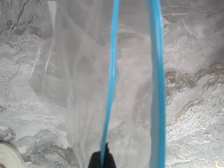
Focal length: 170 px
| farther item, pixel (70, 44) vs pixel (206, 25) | pixel (70, 44) |
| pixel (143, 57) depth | 0.306 m |
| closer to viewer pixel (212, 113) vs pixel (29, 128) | pixel (212, 113) |
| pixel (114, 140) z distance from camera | 0.327 m |
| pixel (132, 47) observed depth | 0.310 m |
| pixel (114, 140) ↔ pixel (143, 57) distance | 0.149 m |
